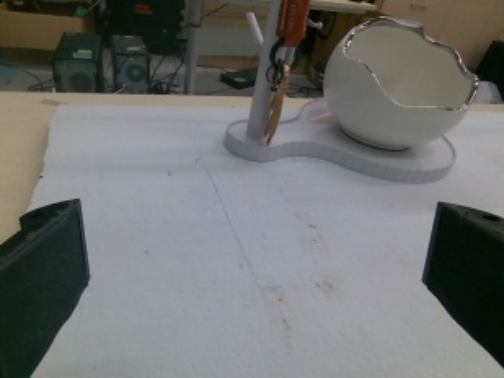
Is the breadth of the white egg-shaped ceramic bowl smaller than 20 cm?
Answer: yes
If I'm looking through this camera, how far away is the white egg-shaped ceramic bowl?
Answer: 38.5 cm
